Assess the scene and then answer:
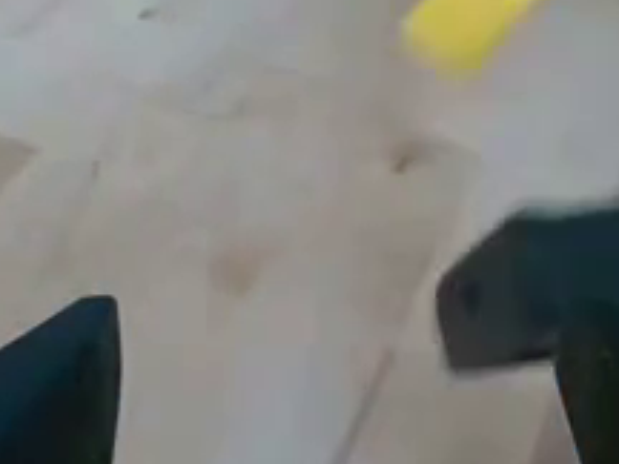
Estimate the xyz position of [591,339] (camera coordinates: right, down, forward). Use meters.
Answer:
(0.030, 0.011, 0.100)

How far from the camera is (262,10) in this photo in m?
0.402

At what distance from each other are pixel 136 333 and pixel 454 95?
16.7 centimetres

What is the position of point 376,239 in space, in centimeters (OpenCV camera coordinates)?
(2.2, 0.2, 31.2)

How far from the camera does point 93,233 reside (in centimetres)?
30.2

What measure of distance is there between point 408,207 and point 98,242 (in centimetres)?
10.6

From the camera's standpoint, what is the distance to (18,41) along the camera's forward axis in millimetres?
369

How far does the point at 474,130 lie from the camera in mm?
357

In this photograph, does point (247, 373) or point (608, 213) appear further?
point (247, 373)

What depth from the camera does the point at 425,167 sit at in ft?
1.115

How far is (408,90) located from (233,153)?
3.18 inches

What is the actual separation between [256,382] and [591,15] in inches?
9.89

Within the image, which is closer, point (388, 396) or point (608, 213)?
point (608, 213)

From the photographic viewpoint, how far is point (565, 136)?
35.9 centimetres

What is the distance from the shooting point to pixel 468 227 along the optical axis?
0.319 meters

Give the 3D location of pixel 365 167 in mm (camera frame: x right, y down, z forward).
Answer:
(20, -24, 335)

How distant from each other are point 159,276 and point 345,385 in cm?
6.8

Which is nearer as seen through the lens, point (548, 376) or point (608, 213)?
point (608, 213)

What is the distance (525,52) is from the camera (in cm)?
39.6

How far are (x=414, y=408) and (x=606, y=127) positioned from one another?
0.159 metres

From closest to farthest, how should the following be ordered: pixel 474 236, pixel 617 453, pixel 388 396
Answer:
pixel 617 453, pixel 388 396, pixel 474 236

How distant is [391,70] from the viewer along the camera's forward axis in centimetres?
37.9

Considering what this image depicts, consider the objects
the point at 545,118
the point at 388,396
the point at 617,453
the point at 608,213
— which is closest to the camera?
the point at 617,453
